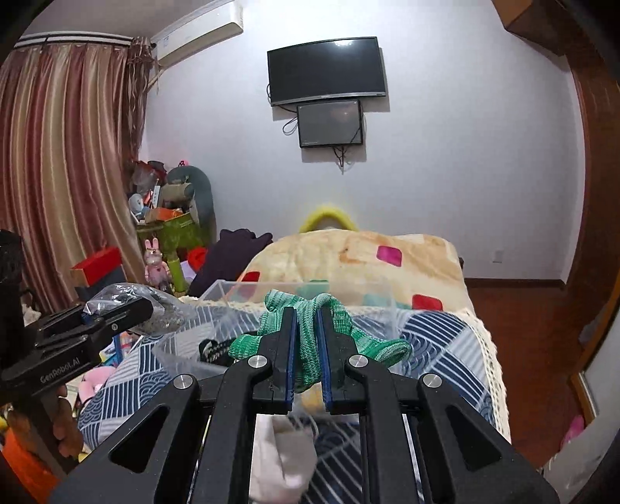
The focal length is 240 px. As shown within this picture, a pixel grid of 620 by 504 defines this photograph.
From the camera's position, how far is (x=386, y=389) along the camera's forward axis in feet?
0.20

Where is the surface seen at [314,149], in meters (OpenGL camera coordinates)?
(0.069, 0.682, -1.417)

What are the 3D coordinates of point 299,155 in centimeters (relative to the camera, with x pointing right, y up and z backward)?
(-2.5, 66.1, -145.8)

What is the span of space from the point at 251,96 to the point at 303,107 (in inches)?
16.65

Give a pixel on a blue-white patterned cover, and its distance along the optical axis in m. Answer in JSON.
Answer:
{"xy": [446, 341], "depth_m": 0.235}

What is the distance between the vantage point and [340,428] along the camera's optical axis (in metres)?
0.18

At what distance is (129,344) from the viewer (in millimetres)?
599

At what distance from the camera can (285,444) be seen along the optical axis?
0.475 ft

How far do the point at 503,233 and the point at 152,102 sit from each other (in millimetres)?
3063

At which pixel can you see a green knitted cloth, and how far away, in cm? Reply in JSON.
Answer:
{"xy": [310, 349], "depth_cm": 10.1}

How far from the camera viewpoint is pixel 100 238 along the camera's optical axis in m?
1.30

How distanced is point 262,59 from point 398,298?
5.531 feet

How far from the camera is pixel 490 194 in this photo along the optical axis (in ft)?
3.86

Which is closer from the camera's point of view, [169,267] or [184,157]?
[169,267]

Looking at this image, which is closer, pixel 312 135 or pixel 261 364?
pixel 261 364

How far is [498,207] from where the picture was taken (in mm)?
1186

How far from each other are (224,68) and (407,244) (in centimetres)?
173.0

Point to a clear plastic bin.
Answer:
(254,294)

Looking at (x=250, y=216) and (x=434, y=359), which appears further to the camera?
(x=250, y=216)

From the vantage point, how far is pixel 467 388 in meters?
0.17
